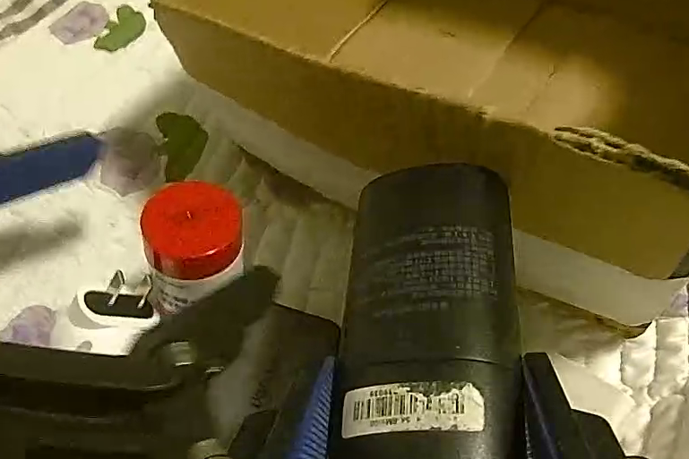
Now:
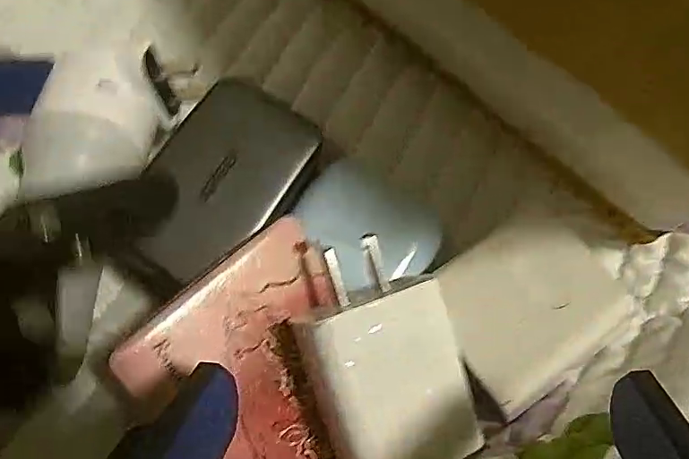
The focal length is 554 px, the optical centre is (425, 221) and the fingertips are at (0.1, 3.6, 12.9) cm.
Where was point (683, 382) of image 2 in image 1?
out of view
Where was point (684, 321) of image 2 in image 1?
[686, 396]
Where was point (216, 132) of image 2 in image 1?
[250, 350]
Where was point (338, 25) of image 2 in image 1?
[323, 231]
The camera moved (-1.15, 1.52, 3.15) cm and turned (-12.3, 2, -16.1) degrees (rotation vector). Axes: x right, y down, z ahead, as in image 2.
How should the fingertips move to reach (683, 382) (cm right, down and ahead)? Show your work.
Same point in image 1: out of view, so can't triangulate
Estimated depth ≈ 13.8 cm
Right of the camera ≈ 7.2 cm
Down from the camera ≈ 4.5 cm
From the fingertips = (right, down, depth) - fingertips = (7.2, 4.5, 13.8) - (0.1, 3.6, 12.9) = (7.1, 0.9, 0.9) cm
Between the fingers? no
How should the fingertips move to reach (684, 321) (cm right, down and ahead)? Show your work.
Same point in image 1: (686, 396)
Lens distortion: large, but it has little effect on this depth
With the camera's turn undone = (686, 396) rotated by (12.3, -2, 16.1) degrees = (611, 329)
Shift in x = 611 - 684 = -73 px
Pixels from centre = 611 - 425 = 186 px
Depth = (focal length * move right - pixels from centre * move ahead) / shift = (554 * (-1.15) - 186 * 3.15) / (-73) = (-637.1 - 585.9) / (-73) = -1223 / (-73) = 16.8 cm
Right of the camera ≈ 8.7 cm
Down from the camera ≈ 3.3 cm
From the fingertips = (right, down, depth) - fingertips = (8.7, 3.3, 16.8) - (0.1, 3.6, 12.9) = (8.6, -0.3, 3.9) cm
Between the fingers? no
